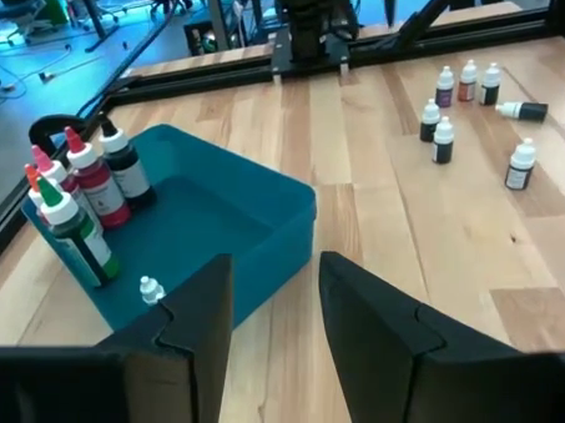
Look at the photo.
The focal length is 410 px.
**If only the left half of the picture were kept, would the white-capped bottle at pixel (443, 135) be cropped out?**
yes

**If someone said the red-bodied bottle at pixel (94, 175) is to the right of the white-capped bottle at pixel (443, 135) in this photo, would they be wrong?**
yes

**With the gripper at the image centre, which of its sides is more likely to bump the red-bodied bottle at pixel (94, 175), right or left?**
left

